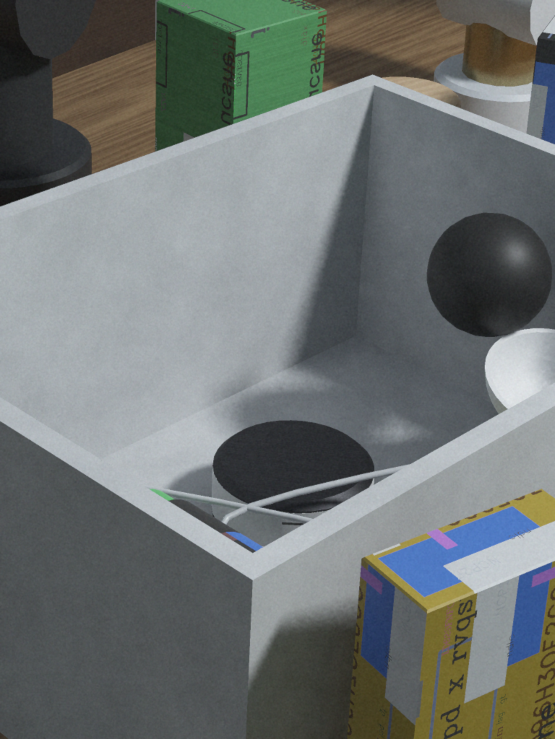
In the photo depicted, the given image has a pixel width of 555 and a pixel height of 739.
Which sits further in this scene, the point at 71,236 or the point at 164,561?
the point at 71,236

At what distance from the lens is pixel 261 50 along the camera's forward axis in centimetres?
107.7

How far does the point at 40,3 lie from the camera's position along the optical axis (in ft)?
3.984

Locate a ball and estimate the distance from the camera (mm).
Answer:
(489, 274), 962 mm

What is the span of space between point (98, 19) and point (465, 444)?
3064 millimetres

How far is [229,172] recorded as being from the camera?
1015mm

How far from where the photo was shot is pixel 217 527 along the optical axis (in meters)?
0.867

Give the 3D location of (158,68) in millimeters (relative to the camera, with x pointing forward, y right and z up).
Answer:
(1121, -72, 182)

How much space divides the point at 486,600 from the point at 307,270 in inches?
18.25

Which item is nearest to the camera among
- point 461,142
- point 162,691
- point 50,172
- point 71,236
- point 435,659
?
point 435,659

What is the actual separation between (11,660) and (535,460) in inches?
9.56

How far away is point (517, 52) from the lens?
1436 mm

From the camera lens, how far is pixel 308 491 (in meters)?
0.929

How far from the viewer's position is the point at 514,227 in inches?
38.39

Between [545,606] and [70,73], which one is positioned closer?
[545,606]

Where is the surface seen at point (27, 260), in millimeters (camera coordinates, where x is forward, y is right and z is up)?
(929, -125, 54)

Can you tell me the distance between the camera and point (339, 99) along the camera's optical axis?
1.059 metres

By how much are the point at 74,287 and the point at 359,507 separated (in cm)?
30.5
